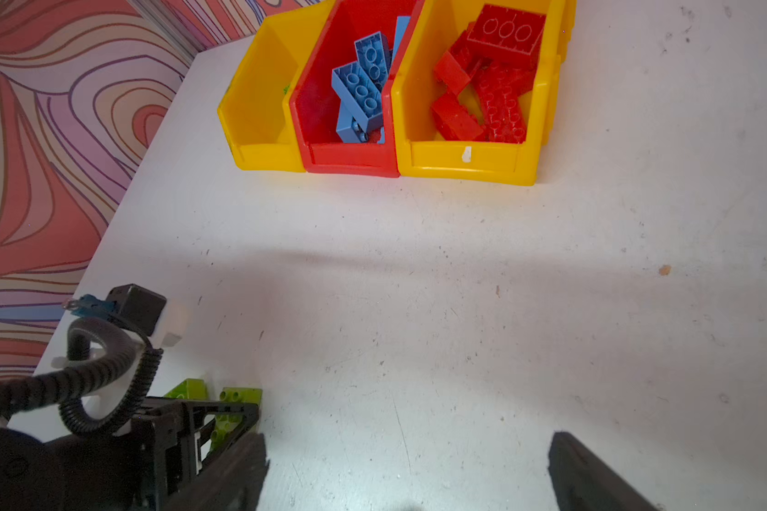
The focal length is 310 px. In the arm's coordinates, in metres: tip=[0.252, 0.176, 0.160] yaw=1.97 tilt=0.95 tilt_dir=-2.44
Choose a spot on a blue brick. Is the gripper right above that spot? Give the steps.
Blue brick: pixel (355, 88)
Going straight down, the gripper lands at: (481, 432)
Gap right in the image ≈ -0.088 m
Gap up in the image ≈ 0.305 m
Image right, in the arm's axes = (cos(yaw), sin(yaw)) = (cos(1.97), sin(1.97)) = (-0.389, 0.921)
Image up, in the arm's axes = (-sin(yaw), cos(yaw)) = (-0.921, -0.389)
Move = gap right * image right + gap up * image up = -0.088 * (-0.389, 0.921) + 0.305 * (-0.921, -0.389) = (-0.247, -0.200) m
Target = tip + move = (0.252, 0.176) + (-0.247, -0.200) = (0.005, -0.024) m
Length of the move = sqrt((-0.247)^2 + (-0.200)^2) = 0.318 m
Lined up (within 0.02 m)? 0.318 >= 0.02, so no
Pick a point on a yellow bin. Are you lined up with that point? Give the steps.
Yellow bin: pixel (428, 157)
Going straight down, the gripper lands at: (481, 432)
Gap right in the image ≈ -0.017 m
Gap up in the image ≈ 0.205 m
Image right, in the arm's axes = (cos(yaw), sin(yaw)) = (cos(1.97), sin(1.97)) = (-0.389, 0.921)
Image up, in the arm's axes = (-sin(yaw), cos(yaw)) = (-0.921, -0.389)
Move = gap right * image right + gap up * image up = -0.017 * (-0.389, 0.921) + 0.205 * (-0.921, -0.389) = (-0.182, -0.095) m
Target = tip + move = (0.252, 0.176) + (-0.182, -0.095) = (0.070, 0.081) m
Length of the move = sqrt((-0.182)^2 + (-0.095)^2) = 0.205 m
Lined up (within 0.02 m)? 0.205 >= 0.02, so no
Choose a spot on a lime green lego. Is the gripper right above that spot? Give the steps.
Lime green lego: pixel (193, 388)
Going straight down, the gripper lands at: (481, 432)
Gap right in the image ≈ -0.287 m
Gap up in the image ≈ 0.037 m
Image right, in the arm's axes = (cos(yaw), sin(yaw)) = (cos(1.97), sin(1.97)) = (-0.389, 0.921)
Image up, in the arm's axes = (-sin(yaw), cos(yaw)) = (-0.921, -0.389)
Move = gap right * image right + gap up * image up = -0.287 * (-0.389, 0.921) + 0.037 * (-0.921, -0.389) = (0.078, -0.279) m
Target = tip + move = (0.252, 0.176) + (0.078, -0.279) = (0.330, -0.103) m
Length of the move = sqrt(0.078^2 + (-0.279)^2) = 0.290 m
Lined up (within 0.02 m)? 0.290 >= 0.02, so no
